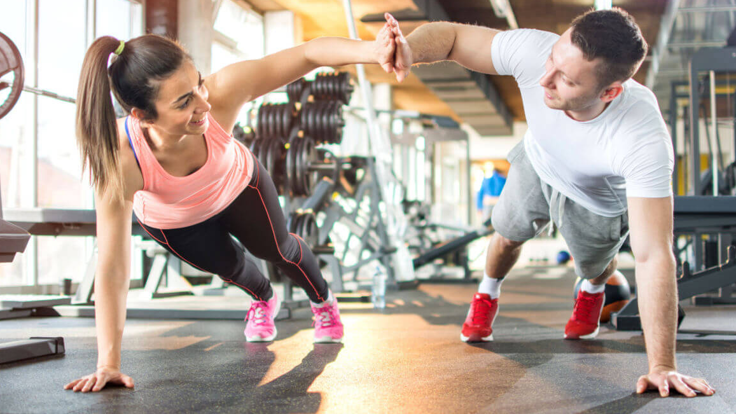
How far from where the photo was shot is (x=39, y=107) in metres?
4.83

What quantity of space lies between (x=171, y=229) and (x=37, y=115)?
360 centimetres

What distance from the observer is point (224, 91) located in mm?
1597

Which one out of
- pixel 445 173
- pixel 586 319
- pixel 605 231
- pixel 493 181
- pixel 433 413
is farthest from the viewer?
pixel 445 173

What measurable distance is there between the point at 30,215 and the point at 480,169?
17.0 meters

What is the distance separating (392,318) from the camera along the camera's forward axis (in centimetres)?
320

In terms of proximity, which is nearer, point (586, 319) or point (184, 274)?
point (586, 319)

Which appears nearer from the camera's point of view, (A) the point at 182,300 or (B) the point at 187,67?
(B) the point at 187,67

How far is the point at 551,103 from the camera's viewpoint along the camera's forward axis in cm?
150

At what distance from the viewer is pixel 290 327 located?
2836mm

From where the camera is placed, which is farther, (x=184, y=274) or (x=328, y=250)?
(x=184, y=274)

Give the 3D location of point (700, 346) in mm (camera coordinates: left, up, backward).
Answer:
(-1098, -462, -2118)

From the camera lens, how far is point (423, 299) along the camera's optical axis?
4429 mm

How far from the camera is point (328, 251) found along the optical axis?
155 inches

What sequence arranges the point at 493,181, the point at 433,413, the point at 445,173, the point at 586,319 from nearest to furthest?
1. the point at 433,413
2. the point at 586,319
3. the point at 493,181
4. the point at 445,173

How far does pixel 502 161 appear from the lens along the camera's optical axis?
18094 mm

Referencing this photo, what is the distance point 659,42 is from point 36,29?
6941 millimetres

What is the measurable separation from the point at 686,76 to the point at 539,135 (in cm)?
786

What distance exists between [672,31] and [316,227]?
4.67 meters

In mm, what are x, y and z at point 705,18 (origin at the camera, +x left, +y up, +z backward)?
(-3256, 1821, -6178)

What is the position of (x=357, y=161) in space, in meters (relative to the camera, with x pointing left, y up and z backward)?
(0.08, 0.35, -5.00)

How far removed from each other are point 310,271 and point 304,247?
9 centimetres

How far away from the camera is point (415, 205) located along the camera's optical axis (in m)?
7.22
